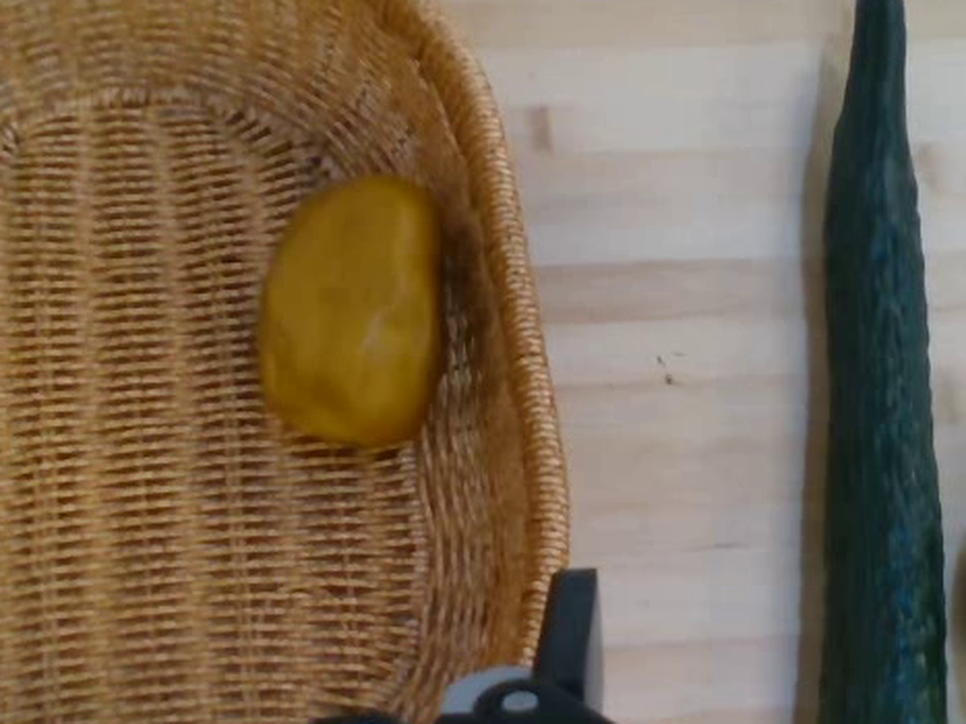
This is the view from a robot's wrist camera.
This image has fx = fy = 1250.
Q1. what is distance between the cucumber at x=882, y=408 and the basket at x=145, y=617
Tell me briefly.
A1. Straight line: 253 mm.

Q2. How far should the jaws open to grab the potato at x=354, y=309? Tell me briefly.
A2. Around 57 mm across.

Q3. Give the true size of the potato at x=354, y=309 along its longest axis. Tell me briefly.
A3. It's 87 mm long.

